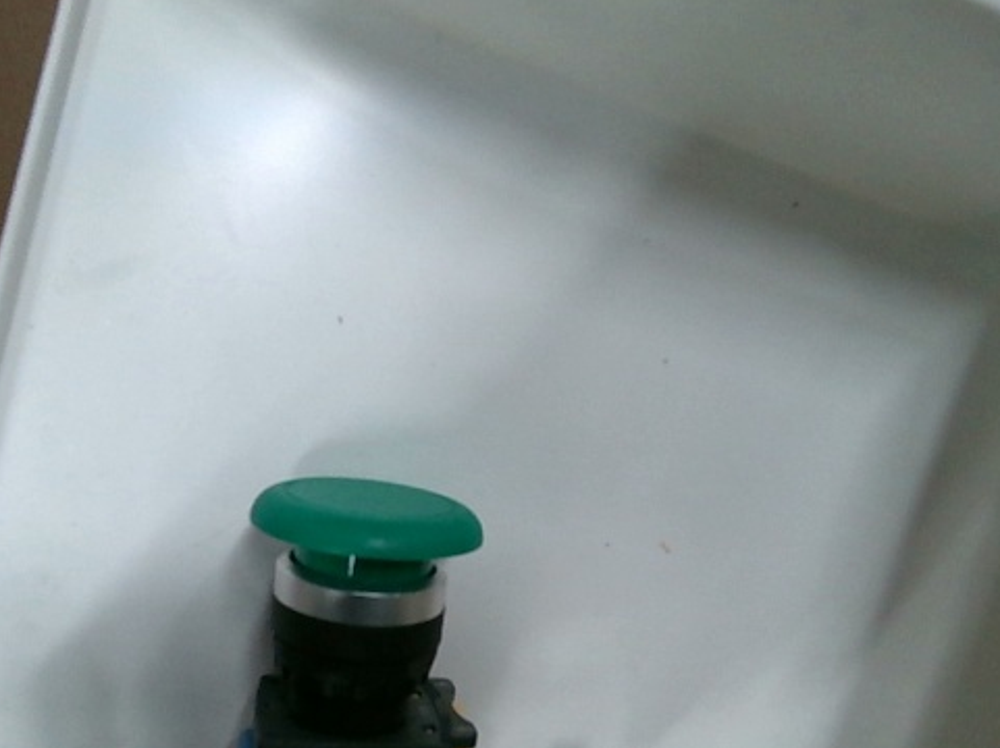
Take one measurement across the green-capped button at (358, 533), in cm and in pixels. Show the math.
Physical span ≈ 3.5 cm
Endpoints: (269, 533), (481, 533)
Span in the image = 481 - 269 = 212 px
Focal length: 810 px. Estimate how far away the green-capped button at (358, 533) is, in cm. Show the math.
Depth = focal length × physical span / span in the image = 810 × 3.5 / 212 = 13.4 cm
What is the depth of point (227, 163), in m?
0.144
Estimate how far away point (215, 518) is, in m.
0.153
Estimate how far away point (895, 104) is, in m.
0.144
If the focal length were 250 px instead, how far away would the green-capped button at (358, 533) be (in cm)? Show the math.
Depth = focal length × physical span / span in the image = 250 × 3.5 / 212 = 4.1 cm
